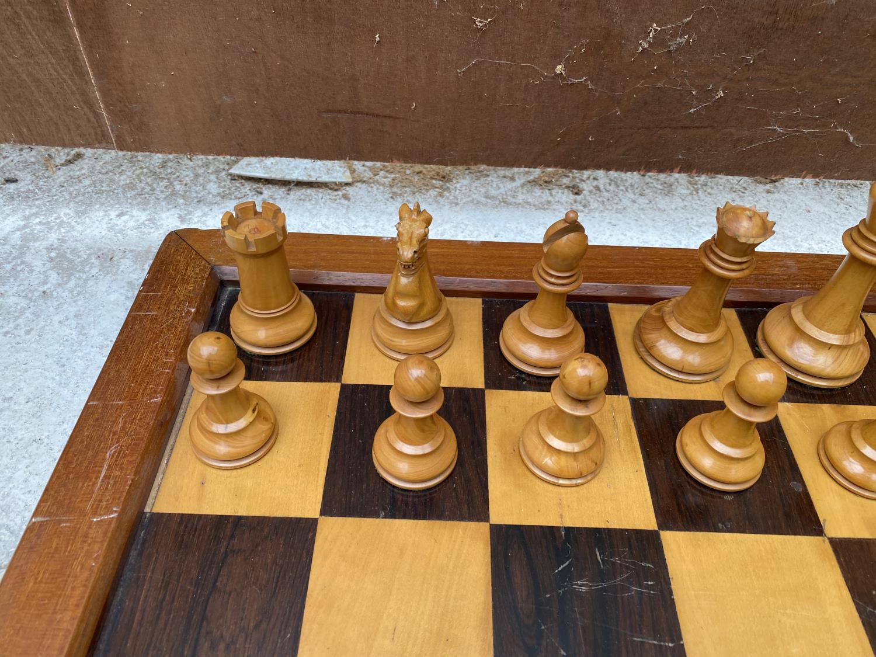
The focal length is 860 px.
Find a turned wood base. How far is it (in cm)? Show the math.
Pixel: (812, 346)
Endpoints: (758, 326), (863, 372)
Apparent size = sqrt((863 - 758)**2 + (372 - 326)**2) = 115 px
True size ~ 4.8 cm
Distance = focal length * true size / apparent size = 860 * 4.8 / 115 = 35.9 cm
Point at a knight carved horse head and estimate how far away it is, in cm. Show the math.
Pixel: (412, 237)
Endpoints: (409, 274), (414, 203)
Apparent size = sqrt((414 - 409)**2 + (274 - 203)**2) = 71 px
True size ~ 2.7 cm
Distance = focal length * true size / apparent size = 860 * 2.7 / 71 = 32.7 cm
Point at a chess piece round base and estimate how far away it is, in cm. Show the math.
Pixel: (799, 372)
Endpoints: (757, 341), (849, 385)
Apparent size = sqrt((849 - 757)**2 + (385 - 341)**2) = 102 px
True size ~ 4.3 cm
Distance = focal length * true size / apparent size = 860 * 4.3 / 102 = 36.3 cm
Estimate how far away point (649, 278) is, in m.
0.40
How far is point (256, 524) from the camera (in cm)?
31.2
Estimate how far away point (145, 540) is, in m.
0.31
